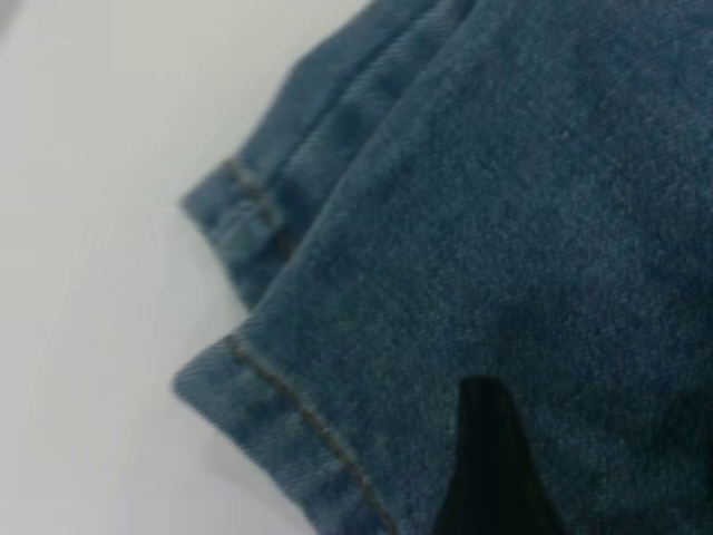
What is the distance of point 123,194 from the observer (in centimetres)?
18.7

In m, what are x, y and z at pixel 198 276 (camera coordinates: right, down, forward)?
(-0.043, 0.000, 0.176)

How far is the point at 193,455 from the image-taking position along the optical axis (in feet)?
0.559

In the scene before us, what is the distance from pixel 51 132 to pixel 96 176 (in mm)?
22

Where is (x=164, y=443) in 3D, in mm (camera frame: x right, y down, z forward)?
(-50, 42, 173)

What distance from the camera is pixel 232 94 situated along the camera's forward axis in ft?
0.591

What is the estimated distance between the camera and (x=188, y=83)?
0.185 m

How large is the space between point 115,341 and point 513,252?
10.6cm

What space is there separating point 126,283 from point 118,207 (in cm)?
2.1

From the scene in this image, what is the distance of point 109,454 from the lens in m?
0.178

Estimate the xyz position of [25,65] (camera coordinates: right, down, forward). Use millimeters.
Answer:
(-101, -63, 205)

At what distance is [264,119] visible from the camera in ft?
0.573

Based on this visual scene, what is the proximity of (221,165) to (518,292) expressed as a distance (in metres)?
0.082

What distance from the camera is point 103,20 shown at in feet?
0.646

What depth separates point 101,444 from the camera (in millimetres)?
179

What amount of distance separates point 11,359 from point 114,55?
0.090 meters

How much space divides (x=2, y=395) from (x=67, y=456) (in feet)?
0.091

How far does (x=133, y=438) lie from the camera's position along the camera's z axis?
0.578ft
